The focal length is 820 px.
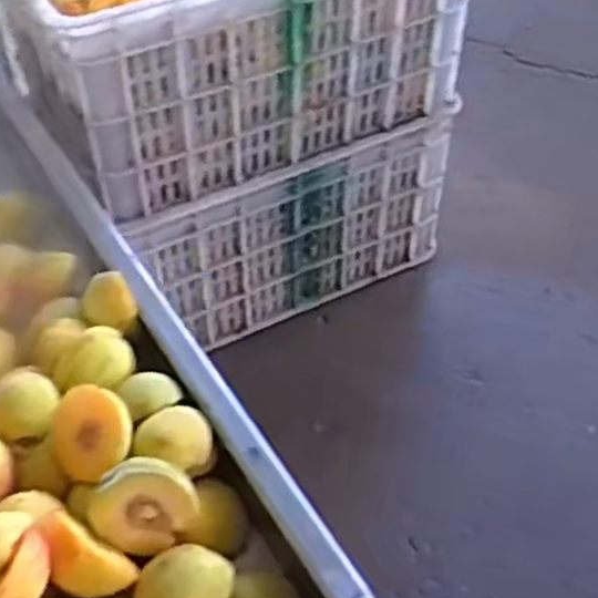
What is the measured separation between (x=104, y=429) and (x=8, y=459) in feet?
0.233

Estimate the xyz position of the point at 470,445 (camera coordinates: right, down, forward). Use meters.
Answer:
(0.237, 0.204, 1.200)

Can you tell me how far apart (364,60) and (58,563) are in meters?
0.730

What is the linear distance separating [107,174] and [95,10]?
0.196 m

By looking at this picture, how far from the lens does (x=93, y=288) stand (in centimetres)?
63.3

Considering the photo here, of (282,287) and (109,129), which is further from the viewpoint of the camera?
(282,287)

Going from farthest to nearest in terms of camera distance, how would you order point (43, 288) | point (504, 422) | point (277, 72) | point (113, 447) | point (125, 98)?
point (504, 422) > point (277, 72) > point (125, 98) > point (43, 288) > point (113, 447)

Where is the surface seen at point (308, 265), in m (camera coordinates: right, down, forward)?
(0.013, -0.051, 1.223)

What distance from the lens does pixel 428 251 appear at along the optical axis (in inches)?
52.67

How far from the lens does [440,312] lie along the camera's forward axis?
2175mm

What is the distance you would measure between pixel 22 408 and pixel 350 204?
717mm

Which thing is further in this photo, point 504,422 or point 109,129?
point 504,422

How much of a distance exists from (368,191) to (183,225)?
0.300 metres

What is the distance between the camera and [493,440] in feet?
3.929

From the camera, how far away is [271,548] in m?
0.538

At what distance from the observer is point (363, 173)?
1153 mm

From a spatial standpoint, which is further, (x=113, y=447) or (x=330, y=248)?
(x=330, y=248)

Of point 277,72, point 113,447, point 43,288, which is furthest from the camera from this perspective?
point 277,72

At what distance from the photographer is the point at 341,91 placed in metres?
1.014

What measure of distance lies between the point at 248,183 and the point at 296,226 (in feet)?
0.453

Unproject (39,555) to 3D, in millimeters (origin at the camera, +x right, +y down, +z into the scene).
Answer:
(-146, 144, 456)

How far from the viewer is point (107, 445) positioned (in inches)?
20.99

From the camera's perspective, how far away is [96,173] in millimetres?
903
